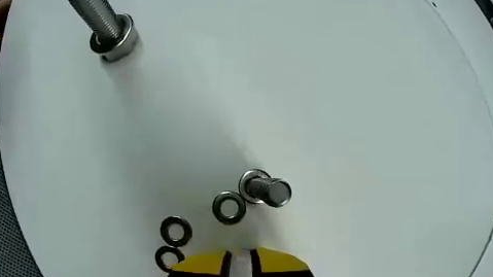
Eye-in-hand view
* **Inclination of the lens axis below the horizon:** 78 degrees
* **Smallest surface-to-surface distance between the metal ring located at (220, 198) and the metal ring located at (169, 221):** 1.6 cm
